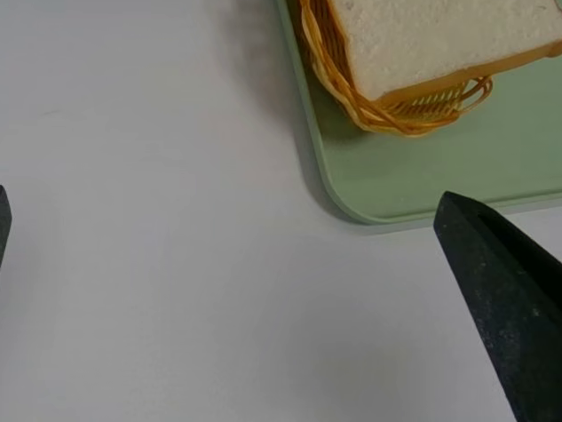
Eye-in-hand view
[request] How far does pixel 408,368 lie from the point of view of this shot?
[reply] Around 13.0 inches
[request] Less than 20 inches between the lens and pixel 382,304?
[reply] Yes
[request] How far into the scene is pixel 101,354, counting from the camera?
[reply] Around 10.9 inches
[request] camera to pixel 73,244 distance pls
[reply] Around 11.3 inches
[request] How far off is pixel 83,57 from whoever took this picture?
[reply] Around 12.6 inches
